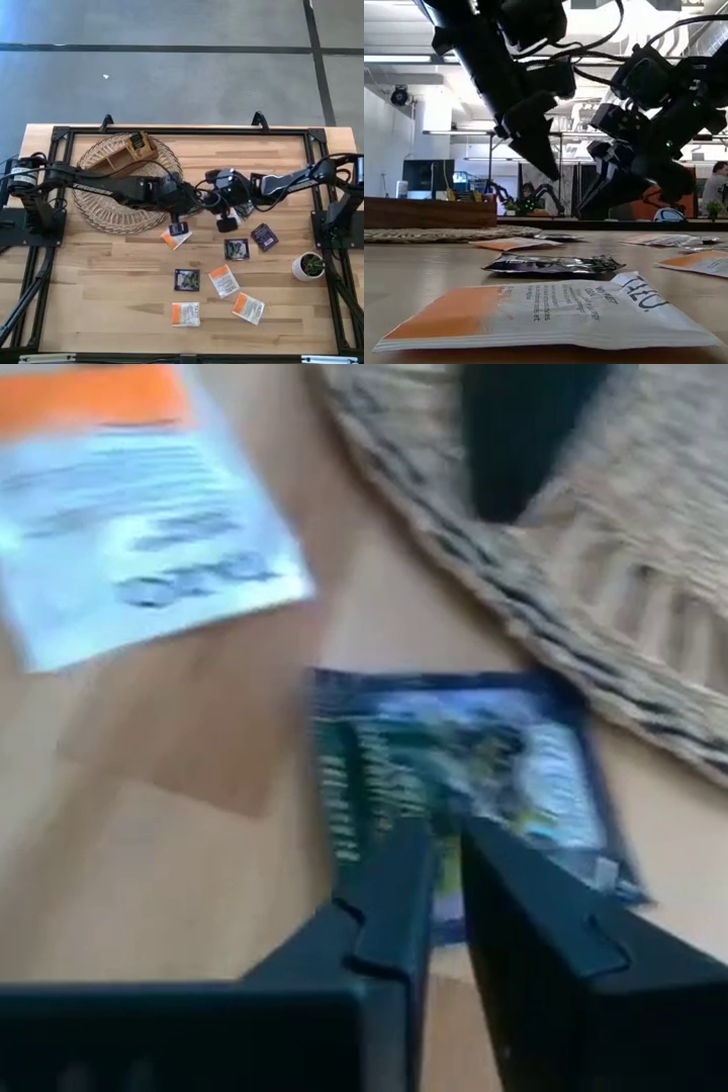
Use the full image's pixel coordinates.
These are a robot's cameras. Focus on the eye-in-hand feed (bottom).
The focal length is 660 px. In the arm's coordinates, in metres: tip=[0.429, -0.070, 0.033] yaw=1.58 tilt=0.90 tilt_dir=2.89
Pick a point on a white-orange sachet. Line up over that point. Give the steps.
White-orange sachet: pixel (108, 504)
Spot straight below the gripper: (387, 897)
Error right in the picture ≈ -0.072 m
Error up in the picture ≈ 0.084 m
Picture right, in the arm's axes = (cos(yaw), sin(yaw)) = (cos(1.58), sin(1.58)) = (-0.009, 1.000)
Picture up, in the arm's axes = (-sin(yaw), cos(yaw)) = (-1.000, -0.009)
Move = error right · picture right + error up · picture up = -0.072 · (-0.009, 1.000) + 0.084 · (-1.000, -0.009) = (-0.083, -0.073) m
New position = tip + move = (0.429, -0.070) + (-0.083, -0.073) = (0.346, -0.143) m
Length of the move = √((-0.083)² + (-0.073)²) = 0.111 m
Lined up before the move (within 0.02 m)? 0.111 ≥ 0.02, so no
